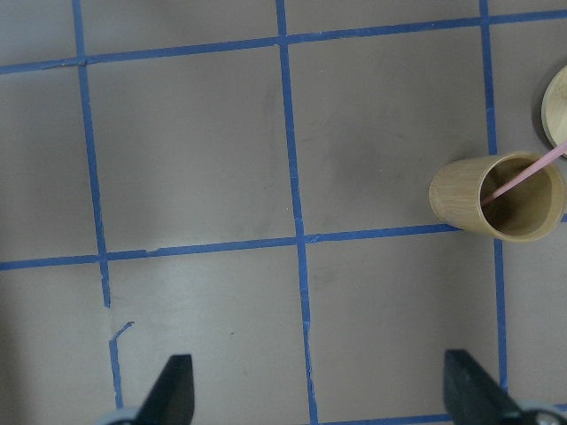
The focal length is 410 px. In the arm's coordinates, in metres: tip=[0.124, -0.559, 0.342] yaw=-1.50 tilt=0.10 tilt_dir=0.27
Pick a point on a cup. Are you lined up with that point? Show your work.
Cup: pixel (526, 212)
Spot straight below the gripper: (302, 257)
Gap right in the picture ≈ 0.223 m
Gap up in the picture ≈ 0.049 m
Picture right, in the arm's axes = (cos(yaw), sin(yaw)) = (cos(-1.50), sin(-1.50)) = (0.071, -0.997)
Picture up, in the arm's axes = (-sin(yaw), cos(yaw)) = (0.997, 0.071)
Move = gap right × picture right + gap up × picture up = 0.223 × (0.071, -0.997) + 0.049 × (0.997, 0.071) = (0.065, -0.219) m
Target = tip + move = (0.124, -0.559) + (0.065, -0.219) = (0.189, -0.778) m
Length of the move = √(0.065² + (-0.219)²) = 0.228 m
Lined up (within 0.02 m)? 0.228 ≥ 0.02, so no
